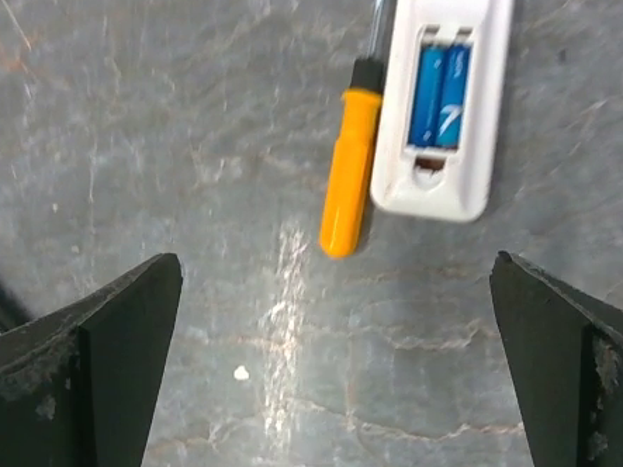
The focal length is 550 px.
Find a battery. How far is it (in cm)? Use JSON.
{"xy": [459, 54], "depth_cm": 22.6}
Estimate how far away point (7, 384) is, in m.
0.07
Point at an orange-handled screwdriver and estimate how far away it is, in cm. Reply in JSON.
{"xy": [355, 145], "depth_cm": 23.9}
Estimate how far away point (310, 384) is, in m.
0.25
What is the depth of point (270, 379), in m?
0.26
